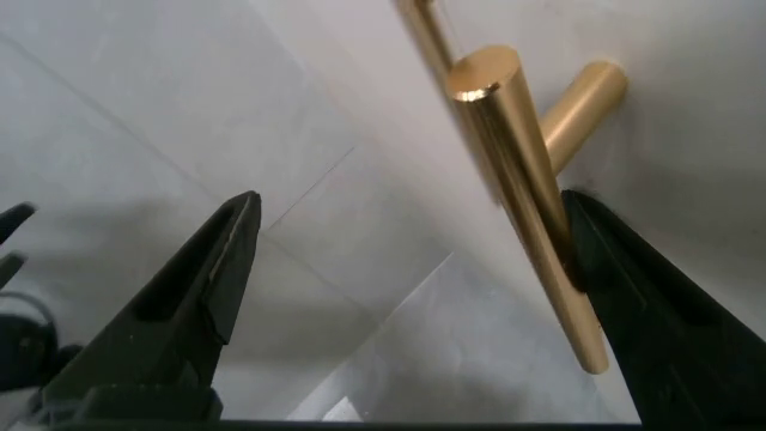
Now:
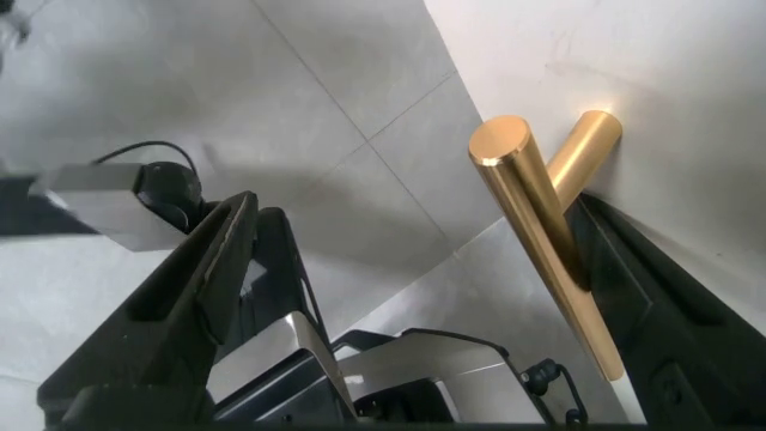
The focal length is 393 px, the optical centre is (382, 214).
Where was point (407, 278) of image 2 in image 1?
[331, 364]
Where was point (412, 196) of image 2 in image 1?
[324, 280]
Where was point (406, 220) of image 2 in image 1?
[322, 305]
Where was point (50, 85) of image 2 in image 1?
out of view
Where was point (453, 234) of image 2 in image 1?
[374, 308]
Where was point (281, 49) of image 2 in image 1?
[143, 159]
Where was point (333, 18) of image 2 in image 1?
[198, 123]
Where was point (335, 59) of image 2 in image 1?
[209, 161]
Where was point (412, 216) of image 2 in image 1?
[327, 299]
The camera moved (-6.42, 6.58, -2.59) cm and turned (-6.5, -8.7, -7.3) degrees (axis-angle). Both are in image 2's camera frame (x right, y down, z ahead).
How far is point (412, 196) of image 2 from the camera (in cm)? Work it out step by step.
Match in image 1: (324, 280)
Lens distortion: small
Corrected for the turn = (324, 280) rotated by (6.5, 8.7, 7.3) degrees = (379, 230)
Parallax in y = 230 - 196 = 34 px
Pixels from centre = 230 - 214 = 16 px
Depth = (focal length × move down - pixels from centre × move ahead) / parallax = (393 × 6.58 - 16 × (-2.59)) / 34 = (2585.94 - (-41.44)) / 34 = 2627.38 / 34 = 77.3 cm
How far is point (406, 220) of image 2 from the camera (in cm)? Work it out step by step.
Match in image 1: (322, 305)
Lens distortion: small
Corrected for the turn = (322, 305) rotated by (6.5, 8.7, 7.3) degrees = (375, 254)
Parallax in y = 254 - 220 = 34 px
Pixels from centre = 254 - 214 = 40 px
Depth = (focal length × move down - pixels from centre × move ahead) / parallax = (393 × 6.58 - 40 × (-2.59)) / 34 = (2585.94 - (-103.6)) / 34 = 2689.54 / 34 = 79.1 cm
